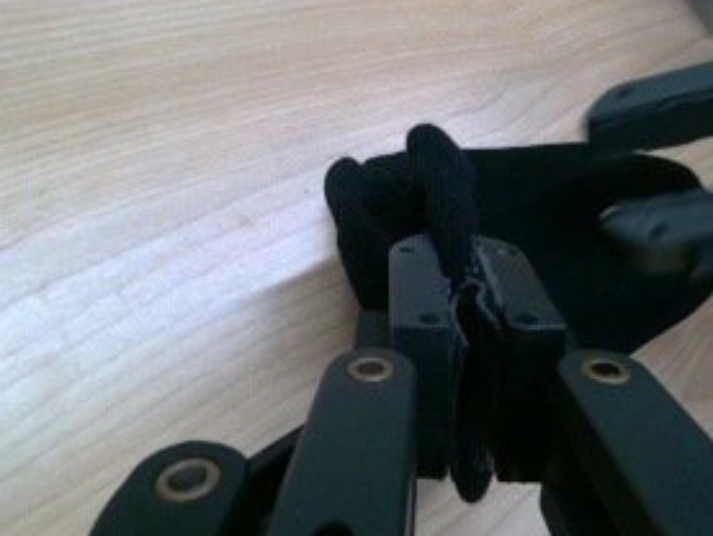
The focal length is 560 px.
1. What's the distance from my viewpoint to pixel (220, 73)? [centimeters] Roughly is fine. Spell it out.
Seventeen centimetres.
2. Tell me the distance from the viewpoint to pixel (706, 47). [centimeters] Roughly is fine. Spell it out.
Twenty-five centimetres.
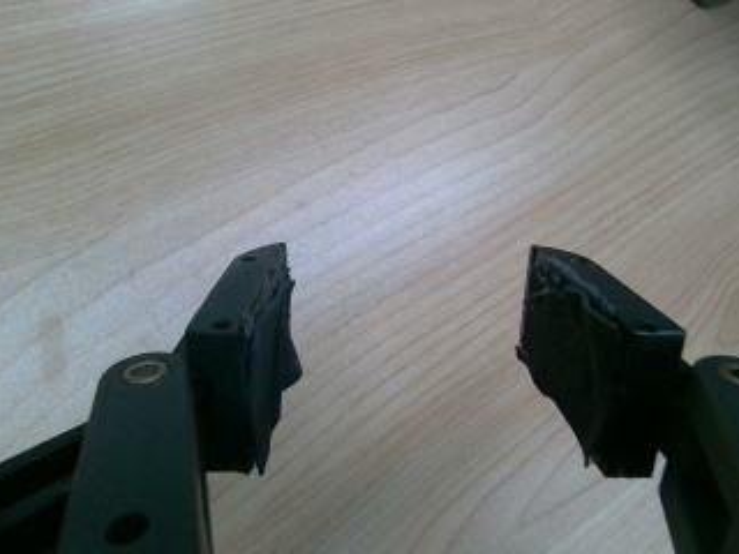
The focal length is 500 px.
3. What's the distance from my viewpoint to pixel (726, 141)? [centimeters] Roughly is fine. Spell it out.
Twenty-three centimetres.
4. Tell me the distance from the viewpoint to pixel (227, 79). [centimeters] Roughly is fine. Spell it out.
Sixteen centimetres.
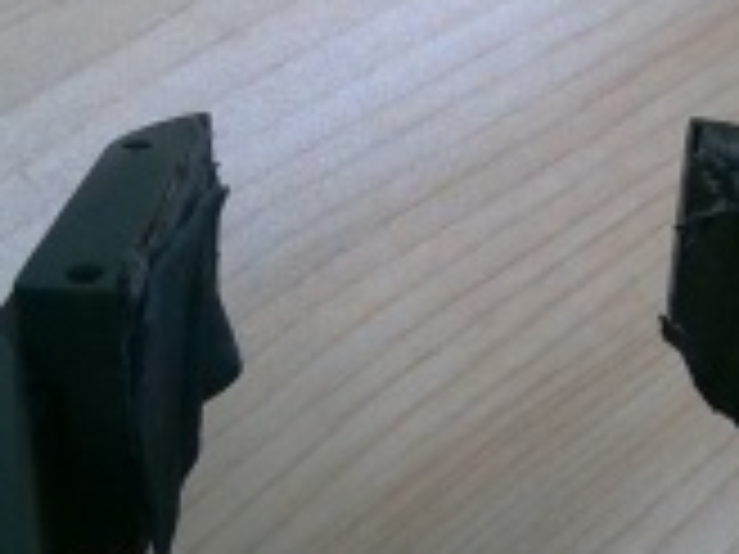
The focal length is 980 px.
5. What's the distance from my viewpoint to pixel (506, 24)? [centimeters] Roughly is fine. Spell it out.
Seventeen centimetres.
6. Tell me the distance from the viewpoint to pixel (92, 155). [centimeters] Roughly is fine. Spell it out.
Fourteen centimetres.
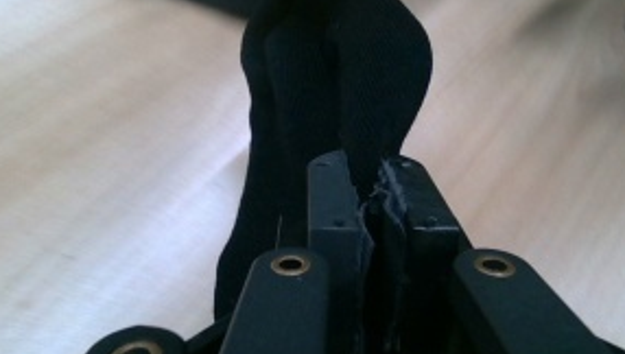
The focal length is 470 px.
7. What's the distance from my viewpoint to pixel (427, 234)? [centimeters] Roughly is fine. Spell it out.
Eight centimetres.
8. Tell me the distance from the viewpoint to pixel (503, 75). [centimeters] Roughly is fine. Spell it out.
Twenty-five centimetres.
